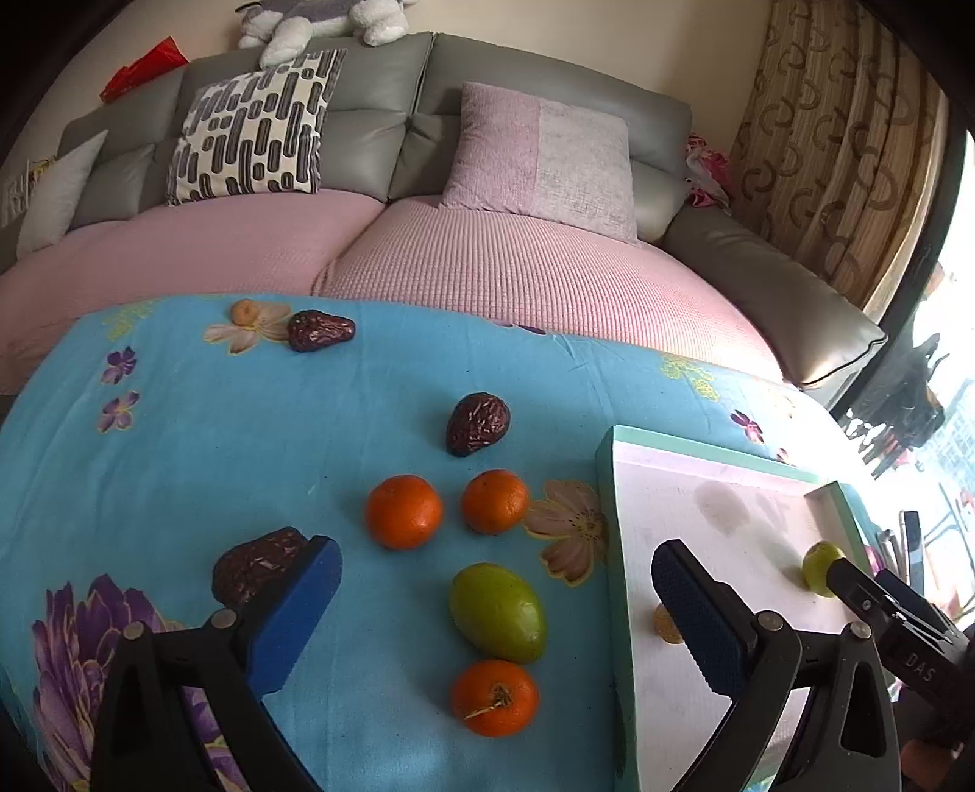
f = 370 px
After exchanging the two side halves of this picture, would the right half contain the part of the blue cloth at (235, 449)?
Yes.
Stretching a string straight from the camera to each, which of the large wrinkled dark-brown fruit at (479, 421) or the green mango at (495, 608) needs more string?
The large wrinkled dark-brown fruit.
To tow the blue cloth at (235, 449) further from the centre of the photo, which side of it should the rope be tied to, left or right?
Left.
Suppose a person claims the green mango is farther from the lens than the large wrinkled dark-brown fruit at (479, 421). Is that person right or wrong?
Wrong.
